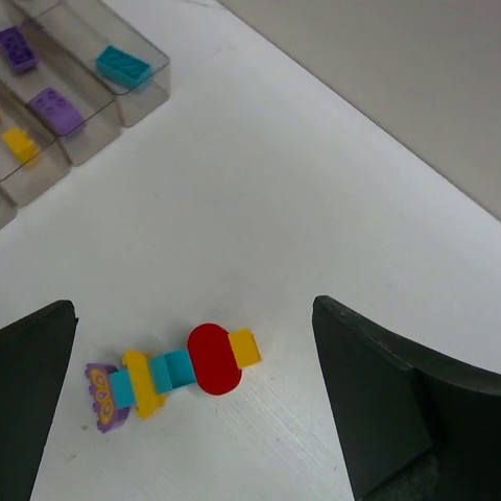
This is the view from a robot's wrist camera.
Q: Does a 2 centimetres opening suffice to grasp the purple lego at (21, 57) across its width?
A. Yes B. No
A: B. No
Q: Let me check the distance from the yellow brick at (19, 141) to the teal plastic brick at (118, 67).
A. 16 centimetres B. 7 centimetres
A: A. 16 centimetres
Q: What does the purple brick at (49, 103) measure across? A rough figure will do.
A: 4 centimetres
Q: Find the distance between the teal plastic brick at (118, 67) and the camera.
A. 51 centimetres B. 27 centimetres C. 94 centimetres
A: A. 51 centimetres
Q: How big is the purple brick at (49, 103) along its longest side?
A. 6 centimetres B. 3 centimetres
A: A. 6 centimetres
